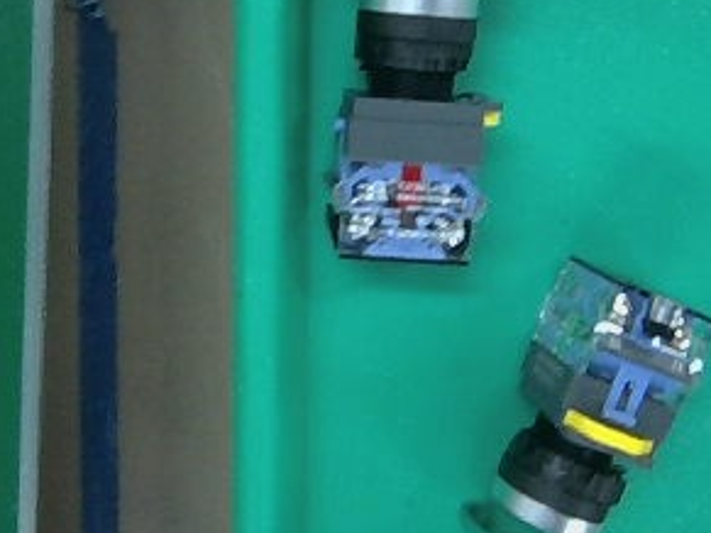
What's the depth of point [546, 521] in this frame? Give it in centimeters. I'd estimate 29.1 centimeters.
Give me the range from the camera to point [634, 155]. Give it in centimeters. The camera is 30.8 centimeters from point [634, 155].
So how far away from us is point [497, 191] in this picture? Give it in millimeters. About 306 millimeters from the camera.
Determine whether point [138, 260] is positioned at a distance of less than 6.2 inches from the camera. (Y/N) N
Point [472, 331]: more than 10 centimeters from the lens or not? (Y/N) Y
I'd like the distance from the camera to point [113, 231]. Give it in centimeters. Depth: 29.4 centimeters.
